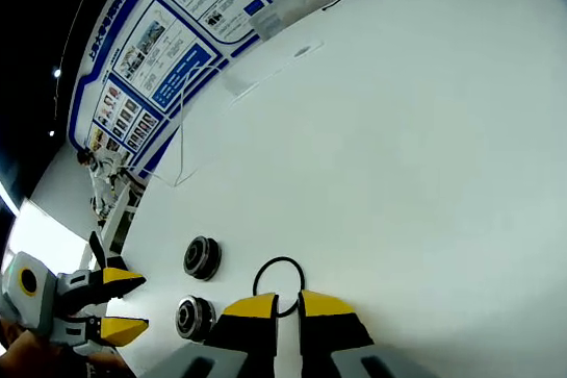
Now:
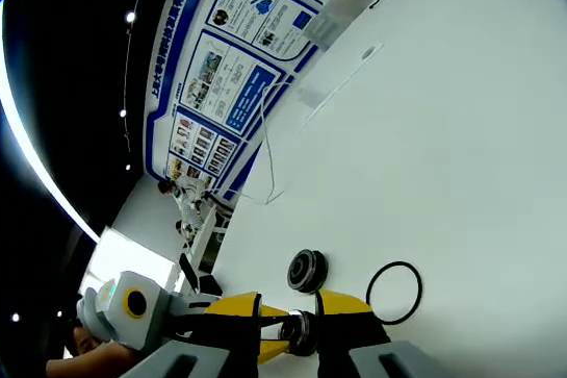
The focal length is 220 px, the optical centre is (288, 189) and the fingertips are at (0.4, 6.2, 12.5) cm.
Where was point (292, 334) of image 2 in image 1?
[187, 320]
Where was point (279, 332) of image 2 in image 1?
[177, 318]
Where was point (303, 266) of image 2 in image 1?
[197, 252]
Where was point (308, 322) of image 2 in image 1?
[201, 309]
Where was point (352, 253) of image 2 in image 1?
[243, 244]
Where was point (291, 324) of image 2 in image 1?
[186, 310]
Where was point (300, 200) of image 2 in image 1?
[203, 187]
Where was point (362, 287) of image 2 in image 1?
[250, 279]
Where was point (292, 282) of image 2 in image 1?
[188, 268]
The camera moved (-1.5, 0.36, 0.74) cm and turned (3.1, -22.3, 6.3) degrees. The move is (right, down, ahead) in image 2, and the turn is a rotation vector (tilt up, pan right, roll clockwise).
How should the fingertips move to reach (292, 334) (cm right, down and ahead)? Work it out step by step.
In image 1: (187, 320)
Lens distortion: too large to triangulate
Estimated depth ≈ 15.3 cm
Right of the camera ≈ 0.4 cm
Down from the camera ≈ 12.0 cm
Offset = (right, down, depth) - fingertips = (0.4, 12.0, 15.3) - (0.4, 6.2, 12.5) = (0.0, 5.8, 2.8) cm
Would the fingertips close on that exact spot? no
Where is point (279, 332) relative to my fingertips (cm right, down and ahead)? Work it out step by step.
In image 1: (177, 318)
Lens distortion: too large to triangulate
Estimated depth ≈ 16.9 cm
Right of the camera ≈ -0.8 cm
Down from the camera ≈ 13.0 cm
Offset = (right, down, depth) - fingertips = (-0.8, 13.0, 16.9) - (0.4, 6.2, 12.5) = (-1.2, 6.8, 4.4) cm
Would the fingertips close on that exact spot? no
